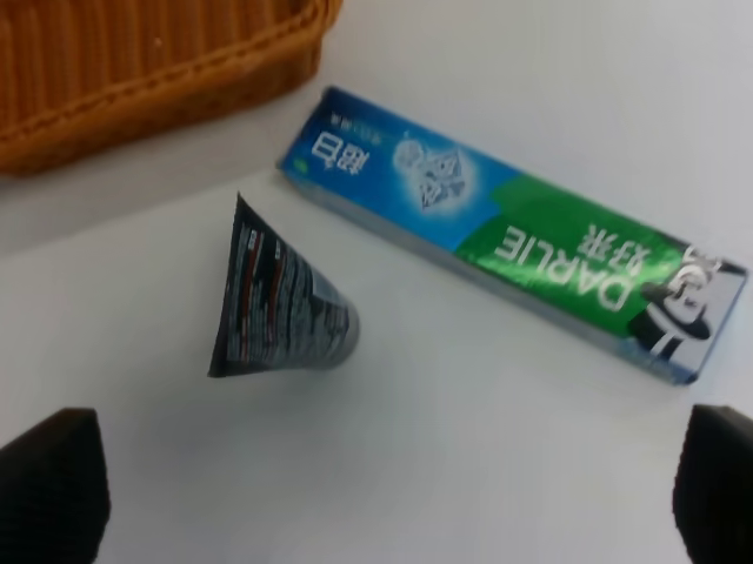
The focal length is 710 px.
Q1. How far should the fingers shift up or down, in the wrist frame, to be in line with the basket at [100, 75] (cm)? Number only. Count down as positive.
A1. -1.7

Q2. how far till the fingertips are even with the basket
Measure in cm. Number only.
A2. 38.6

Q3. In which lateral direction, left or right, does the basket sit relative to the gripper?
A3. left

